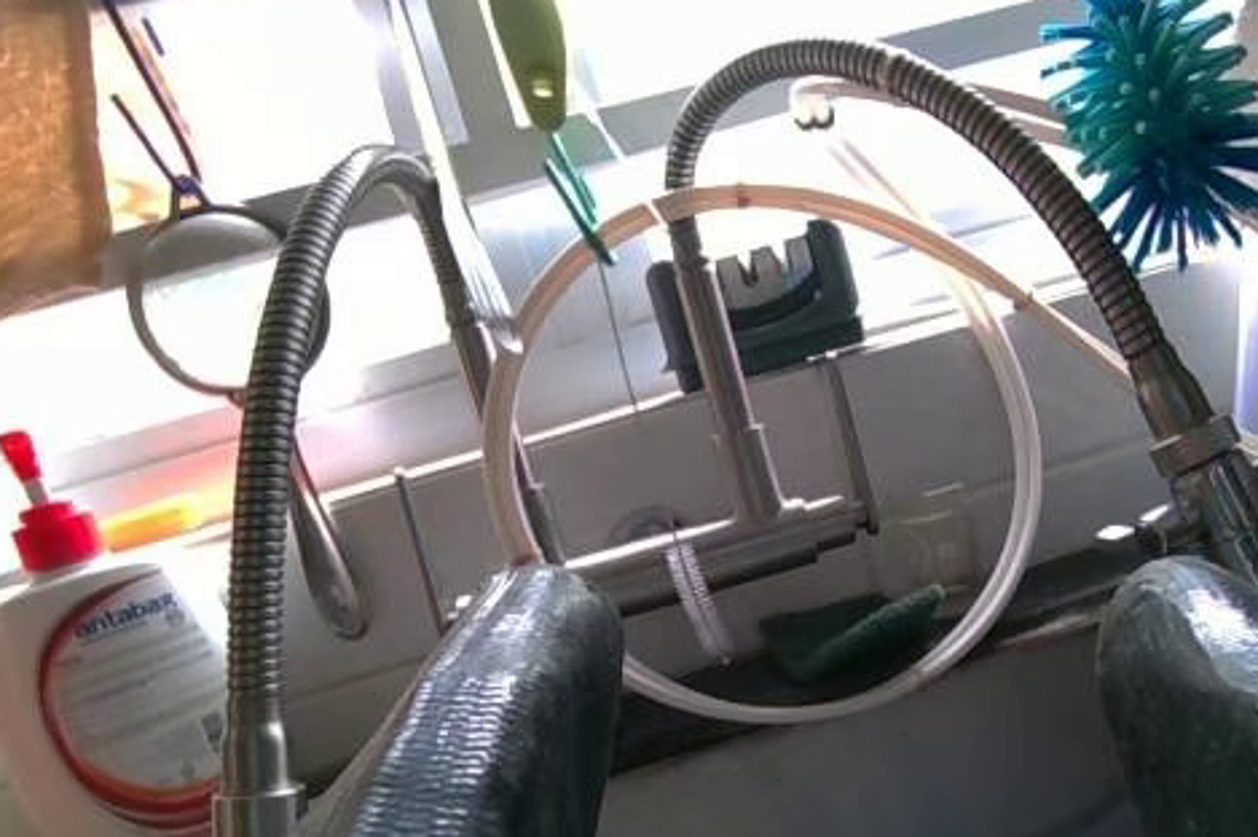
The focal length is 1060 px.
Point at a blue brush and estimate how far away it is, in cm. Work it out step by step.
Position in the image: (1152, 108)
Endpoints: (1063, 117), (1234, 46)
Size in pixels = √((1234 - 1063)² + (117 - 46)²) = 185 px
Actual size ≈ 5.2 cm
Distance from the camera = focal length × actual size / size in pixels = 1060 × 5.2 / 185 = 29.8 cm
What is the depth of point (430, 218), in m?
0.40
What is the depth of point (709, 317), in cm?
44.2
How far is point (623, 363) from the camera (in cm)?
48.3
